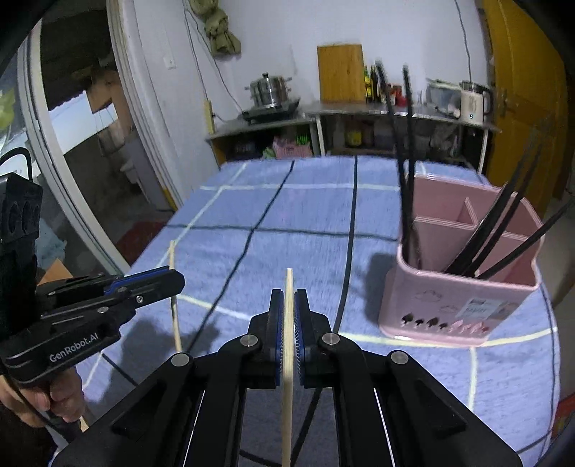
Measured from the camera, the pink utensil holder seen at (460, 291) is 12.6 centimetres away.
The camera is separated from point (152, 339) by 25.0 centimetres.
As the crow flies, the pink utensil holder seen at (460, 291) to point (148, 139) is 146.4 centimetres.
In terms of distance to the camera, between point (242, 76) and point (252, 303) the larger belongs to point (242, 76).
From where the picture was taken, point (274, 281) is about 29.5 centimetres away.
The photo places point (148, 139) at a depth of 103.1 centimetres.
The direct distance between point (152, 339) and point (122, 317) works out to 21.1 centimetres.
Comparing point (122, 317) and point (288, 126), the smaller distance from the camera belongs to point (122, 317).
